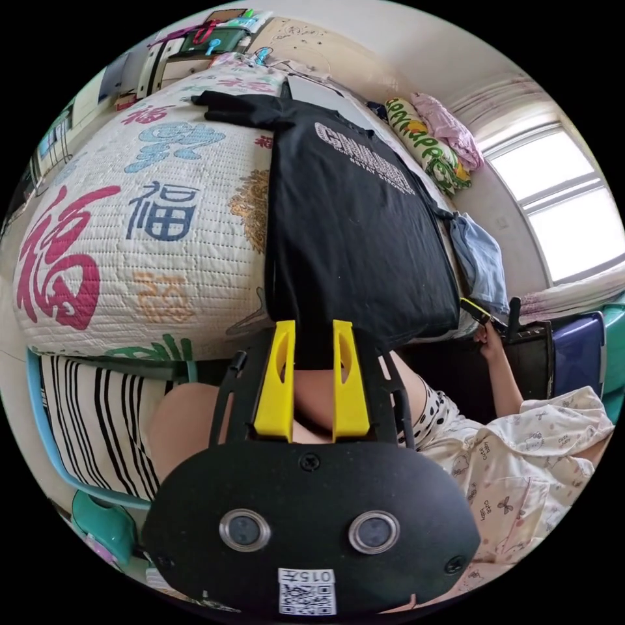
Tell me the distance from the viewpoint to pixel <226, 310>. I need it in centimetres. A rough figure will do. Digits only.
25

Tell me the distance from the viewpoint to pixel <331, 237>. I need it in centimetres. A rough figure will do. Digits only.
30

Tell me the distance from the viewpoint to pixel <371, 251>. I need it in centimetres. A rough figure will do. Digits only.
35

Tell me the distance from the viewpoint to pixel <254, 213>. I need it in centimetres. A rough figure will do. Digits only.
24

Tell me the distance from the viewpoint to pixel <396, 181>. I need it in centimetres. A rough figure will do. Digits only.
53

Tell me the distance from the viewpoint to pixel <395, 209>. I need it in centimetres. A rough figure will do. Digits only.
45

